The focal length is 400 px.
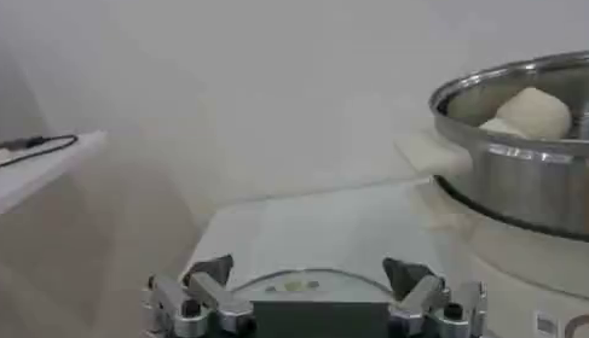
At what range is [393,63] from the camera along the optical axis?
0.672m

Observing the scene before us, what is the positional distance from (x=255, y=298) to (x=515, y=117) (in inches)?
14.65

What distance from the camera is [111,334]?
40.45 inches

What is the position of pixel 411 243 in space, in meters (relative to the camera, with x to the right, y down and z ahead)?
(0.165, 0.105, 0.564)

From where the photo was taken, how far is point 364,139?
2.393 feet

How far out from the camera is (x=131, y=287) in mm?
955

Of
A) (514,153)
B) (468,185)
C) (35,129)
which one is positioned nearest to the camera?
(514,153)

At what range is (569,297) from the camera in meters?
0.310

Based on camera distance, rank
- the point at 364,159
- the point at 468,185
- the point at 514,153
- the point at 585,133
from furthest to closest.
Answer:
the point at 364,159 > the point at 585,133 > the point at 468,185 > the point at 514,153

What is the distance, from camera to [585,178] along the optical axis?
0.838 ft

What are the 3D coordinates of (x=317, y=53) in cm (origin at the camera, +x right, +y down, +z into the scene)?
(4.0, -19.9, 68.5)

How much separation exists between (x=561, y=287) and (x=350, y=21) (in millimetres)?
497

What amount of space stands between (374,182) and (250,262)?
28.7 cm

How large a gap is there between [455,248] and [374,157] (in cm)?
33.6

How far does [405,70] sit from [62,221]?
81.2cm

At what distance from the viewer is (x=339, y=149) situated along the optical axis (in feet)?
2.440

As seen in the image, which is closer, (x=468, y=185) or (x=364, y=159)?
(x=468, y=185)

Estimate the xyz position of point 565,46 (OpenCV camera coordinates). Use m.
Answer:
(0.418, -0.189, 0.612)

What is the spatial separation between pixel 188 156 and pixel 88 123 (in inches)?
8.46

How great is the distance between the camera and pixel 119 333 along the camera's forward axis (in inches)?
40.23

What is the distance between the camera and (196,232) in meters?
0.865

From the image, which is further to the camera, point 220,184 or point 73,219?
point 73,219
